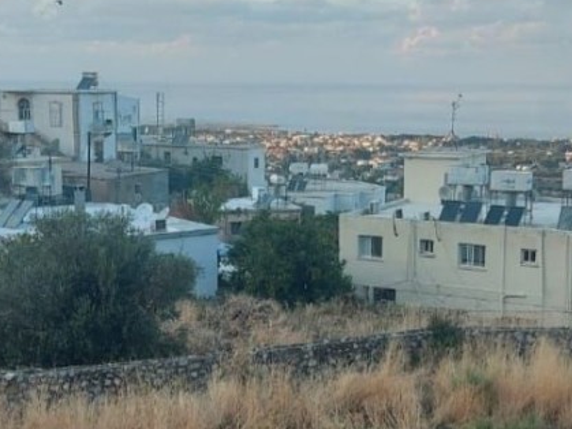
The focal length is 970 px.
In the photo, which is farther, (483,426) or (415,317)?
(415,317)

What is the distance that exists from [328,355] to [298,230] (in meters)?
14.9

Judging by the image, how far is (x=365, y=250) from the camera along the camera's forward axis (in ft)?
99.5

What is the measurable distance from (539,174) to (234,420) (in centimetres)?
6014

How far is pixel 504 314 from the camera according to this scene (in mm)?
26996

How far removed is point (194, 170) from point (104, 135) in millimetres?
5169

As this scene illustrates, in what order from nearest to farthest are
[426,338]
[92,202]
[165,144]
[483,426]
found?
1. [483,426]
2. [426,338]
3. [92,202]
4. [165,144]

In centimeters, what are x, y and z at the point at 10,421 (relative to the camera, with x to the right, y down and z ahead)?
(-244, 183, 858)

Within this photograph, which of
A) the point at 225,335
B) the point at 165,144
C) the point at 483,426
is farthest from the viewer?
the point at 165,144

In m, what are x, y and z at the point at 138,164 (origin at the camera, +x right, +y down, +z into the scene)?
(-7.77, -2.62, 51.18)

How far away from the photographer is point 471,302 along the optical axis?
93.6 ft

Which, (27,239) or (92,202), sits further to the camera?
(92,202)

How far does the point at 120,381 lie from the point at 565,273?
62.5 ft

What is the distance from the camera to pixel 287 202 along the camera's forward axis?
39831 mm

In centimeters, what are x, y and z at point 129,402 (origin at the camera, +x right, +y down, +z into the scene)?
(-146, 174, 898)

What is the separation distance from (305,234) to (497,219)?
6.05 metres

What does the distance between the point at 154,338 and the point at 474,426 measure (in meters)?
7.45

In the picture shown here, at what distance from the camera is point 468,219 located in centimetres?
2860

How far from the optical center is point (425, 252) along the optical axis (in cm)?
2921

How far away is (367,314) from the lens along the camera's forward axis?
848 inches

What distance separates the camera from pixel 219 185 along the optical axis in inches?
1868

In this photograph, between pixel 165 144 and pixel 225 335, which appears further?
pixel 165 144

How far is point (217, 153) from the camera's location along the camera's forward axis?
185 feet
